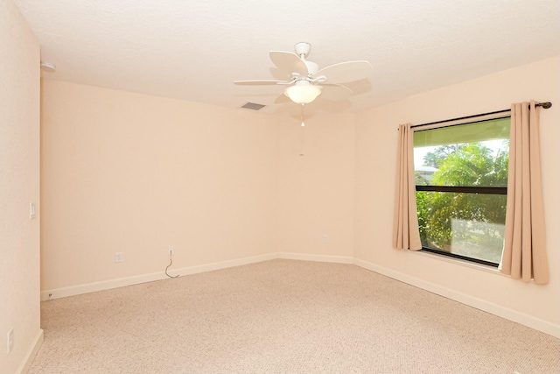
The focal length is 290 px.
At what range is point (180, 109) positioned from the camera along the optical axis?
4.05m

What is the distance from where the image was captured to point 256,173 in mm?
4805

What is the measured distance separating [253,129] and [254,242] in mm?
1834

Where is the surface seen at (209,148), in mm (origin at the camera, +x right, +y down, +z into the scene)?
(-1035, -566, 4324)

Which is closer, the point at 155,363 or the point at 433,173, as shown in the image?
the point at 155,363

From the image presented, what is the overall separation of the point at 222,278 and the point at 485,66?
3.83m

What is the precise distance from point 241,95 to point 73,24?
197 cm

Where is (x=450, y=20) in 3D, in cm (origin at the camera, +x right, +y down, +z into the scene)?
(117, -114, 202)

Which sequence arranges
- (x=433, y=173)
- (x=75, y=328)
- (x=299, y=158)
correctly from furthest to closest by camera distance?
(x=299, y=158) > (x=433, y=173) > (x=75, y=328)

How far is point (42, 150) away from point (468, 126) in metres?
4.72

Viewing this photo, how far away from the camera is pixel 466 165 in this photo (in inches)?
132

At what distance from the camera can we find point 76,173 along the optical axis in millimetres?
3402

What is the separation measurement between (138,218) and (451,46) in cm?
384

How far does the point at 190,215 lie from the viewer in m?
4.19

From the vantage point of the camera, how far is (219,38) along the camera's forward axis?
7.45ft

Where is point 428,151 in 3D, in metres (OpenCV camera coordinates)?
(1.92, -0.46, 3.80)

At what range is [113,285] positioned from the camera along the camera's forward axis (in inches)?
143

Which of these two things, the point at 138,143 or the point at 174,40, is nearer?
the point at 174,40

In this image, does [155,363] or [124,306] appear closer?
[155,363]

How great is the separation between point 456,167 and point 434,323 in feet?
5.83

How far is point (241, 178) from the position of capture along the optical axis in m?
4.64

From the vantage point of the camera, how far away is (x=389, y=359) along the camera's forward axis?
222 centimetres

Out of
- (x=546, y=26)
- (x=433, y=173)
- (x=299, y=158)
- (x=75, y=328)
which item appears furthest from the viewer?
(x=299, y=158)
